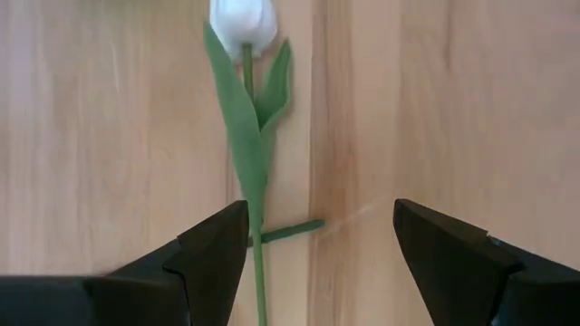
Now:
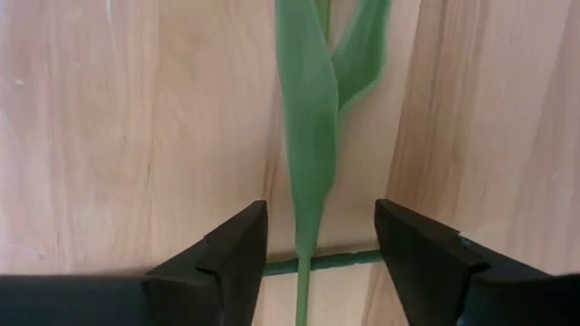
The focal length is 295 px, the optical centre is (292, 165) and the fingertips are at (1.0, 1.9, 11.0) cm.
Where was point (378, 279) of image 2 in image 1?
[314, 243]
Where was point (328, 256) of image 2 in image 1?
[274, 231]
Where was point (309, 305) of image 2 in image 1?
[265, 272]
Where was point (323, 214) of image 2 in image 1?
[266, 203]
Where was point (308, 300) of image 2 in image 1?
[263, 268]
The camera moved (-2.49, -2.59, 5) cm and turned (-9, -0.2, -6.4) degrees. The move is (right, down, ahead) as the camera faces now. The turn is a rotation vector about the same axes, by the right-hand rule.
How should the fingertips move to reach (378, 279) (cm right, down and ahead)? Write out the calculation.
In image 1: (314, 243)
Lens distortion: small
Corrected for the turn = (314, 243) rotated by (9, 0.2, 6.4) degrees = (308, 197)
Parallax in y = 197 - 279 = -82 px
Pixels from centre = 197 - 165 = 32 px
Depth = (focal length * move down - pixels from centre * move ahead) / parallax = (295 * (-2.59) - 32 * 5) / (-82) = (-764.05 - 160) / (-82) = -924.05 / (-82) = 11.3 cm
Right of the camera = (x - centre x) * depth / focal length = (378 - 292) * 11.3 / 295 = 3.3 cm
Down from the camera = (y - centre y) * depth / focal length = (279 - 165) * 11.3 / 295 = 4.4 cm
From the fingertips = (right, down, depth) - fingertips = (3.3, 4.4, 11.3) - (1.0, 1.9, 11.0) = (2.3, 2.5, 0.3) cm
Would closing now pinch that exact spot? no
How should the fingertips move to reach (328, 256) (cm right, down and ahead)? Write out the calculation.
In image 1: (274, 231)
Lens distortion: small
Corrected for the turn = (274, 231) rotated by (9, 0.2, 6.4) degrees = (271, 181)
Parallax in y = 181 - 256 = -75 px
Pixels from centre = 181 - 165 = 16 px
Depth = (focal length * move down - pixels from centre * move ahead) / parallax = (295 * (-2.59) - 16 * 5) / (-75) = (-764.05 - 80) / (-75) = -844.05 / (-75) = 11.3 cm
Right of the camera = (x - centre x) * depth / focal length = (328 - 292) * 11.3 / 295 = 1.4 cm
Down from the camera = (y - centre y) * depth / focal length = (256 - 165) * 11.3 / 295 = 3.5 cm
From the fingertips = (right, down, depth) - fingertips = (1.4, 3.5, 11.3) - (1.0, 1.9, 11.0) = (0.4, 1.6, 0.3) cm
Would closing now pinch that exact spot? maybe
